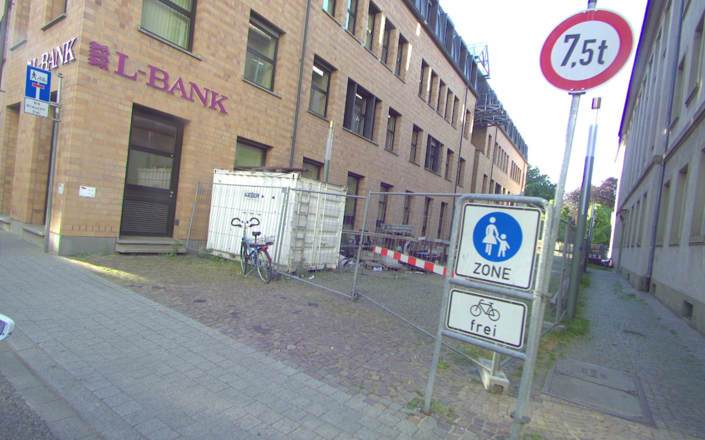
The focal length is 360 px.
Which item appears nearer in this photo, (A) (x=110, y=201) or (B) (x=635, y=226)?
(A) (x=110, y=201)

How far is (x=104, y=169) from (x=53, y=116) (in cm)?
291

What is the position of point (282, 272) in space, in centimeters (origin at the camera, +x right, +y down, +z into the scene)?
(-158, 91, 804)

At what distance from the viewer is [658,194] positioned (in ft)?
45.5

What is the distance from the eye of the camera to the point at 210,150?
10370 millimetres

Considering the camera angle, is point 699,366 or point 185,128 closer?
point 699,366

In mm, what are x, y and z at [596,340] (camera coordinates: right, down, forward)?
(4324, 1899, 6451)

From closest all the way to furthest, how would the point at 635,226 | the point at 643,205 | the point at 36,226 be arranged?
1. the point at 36,226
2. the point at 643,205
3. the point at 635,226

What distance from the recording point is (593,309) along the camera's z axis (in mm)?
9721

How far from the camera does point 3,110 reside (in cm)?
1111

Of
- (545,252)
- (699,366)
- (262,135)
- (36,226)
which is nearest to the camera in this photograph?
(545,252)

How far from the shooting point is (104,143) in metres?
8.23

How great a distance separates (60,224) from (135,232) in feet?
5.36

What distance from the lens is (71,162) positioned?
777 centimetres

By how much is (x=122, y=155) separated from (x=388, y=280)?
23.5 feet

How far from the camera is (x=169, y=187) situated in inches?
450

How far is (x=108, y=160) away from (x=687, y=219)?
574 inches

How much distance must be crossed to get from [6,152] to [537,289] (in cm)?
1482

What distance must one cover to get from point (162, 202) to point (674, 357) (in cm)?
1138

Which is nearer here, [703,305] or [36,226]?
[703,305]

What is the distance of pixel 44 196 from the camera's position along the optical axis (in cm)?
951

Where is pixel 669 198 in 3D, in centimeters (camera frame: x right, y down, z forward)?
(1164, -113, 1335)

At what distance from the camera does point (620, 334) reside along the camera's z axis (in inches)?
278
